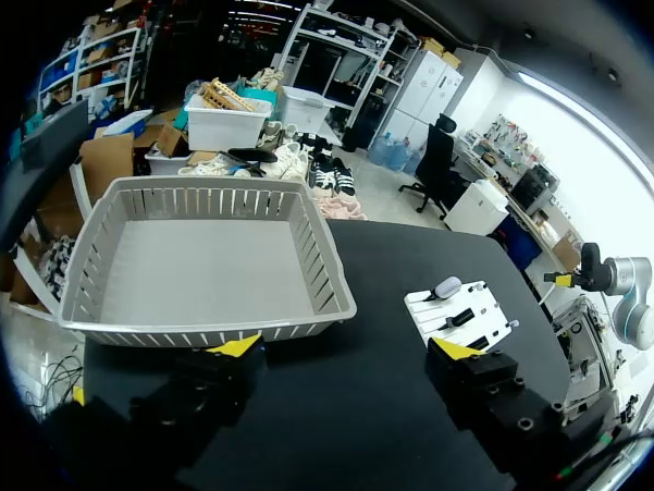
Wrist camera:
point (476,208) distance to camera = 2.02 m.
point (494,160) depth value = 2.65 m.
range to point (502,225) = 2.29 m.
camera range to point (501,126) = 2.50 m.
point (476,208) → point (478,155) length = 1.62 m.
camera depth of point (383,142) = 2.75 m.
